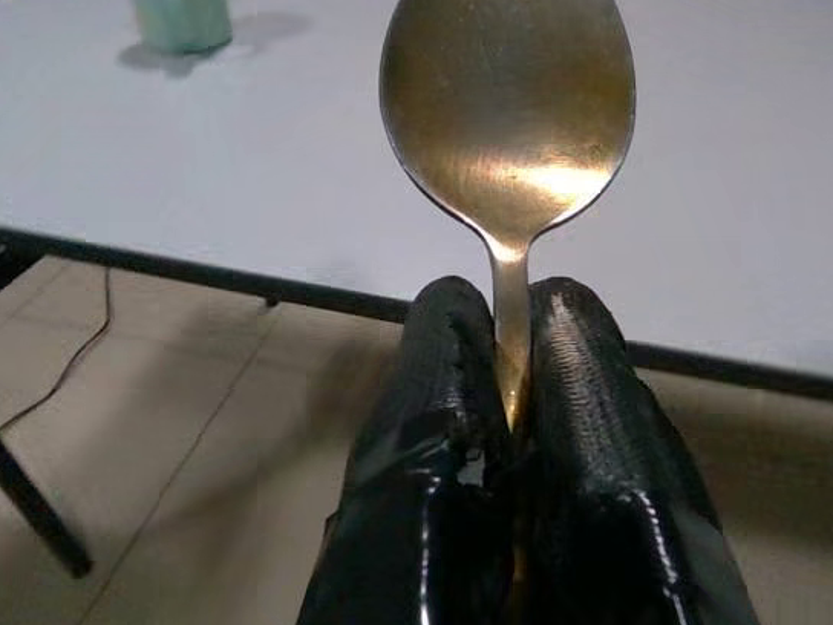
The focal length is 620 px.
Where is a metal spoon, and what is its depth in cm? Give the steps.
Position in the image: (507, 83)
Endpoints: (434, 199), (633, 115)
Size in the image = sqrt((633 - 434)**2 + (199 - 115)**2) = 216 px
Real size ~ 3.9 cm
Depth = focal length * real size / size in the image = 620 * 3.9 / 216 = 11.2 cm
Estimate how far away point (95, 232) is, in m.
0.307
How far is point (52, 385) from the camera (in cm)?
107.8
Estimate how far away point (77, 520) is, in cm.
87.8
